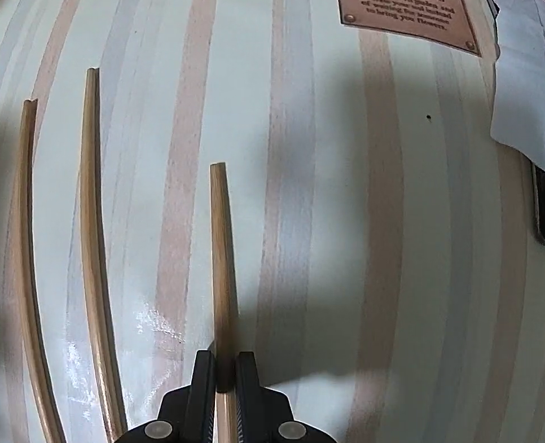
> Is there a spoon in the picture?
No, there is no spoon in view.
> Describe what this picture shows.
Thin brown wooden sticks lie on a pale striped surface, with black gripper fingers around the end of one of them and a brown plaque-like piece near the top.
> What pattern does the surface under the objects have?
Pale pinkish-brown and grey stripes
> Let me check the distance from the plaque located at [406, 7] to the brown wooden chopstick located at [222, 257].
15.4 cm.
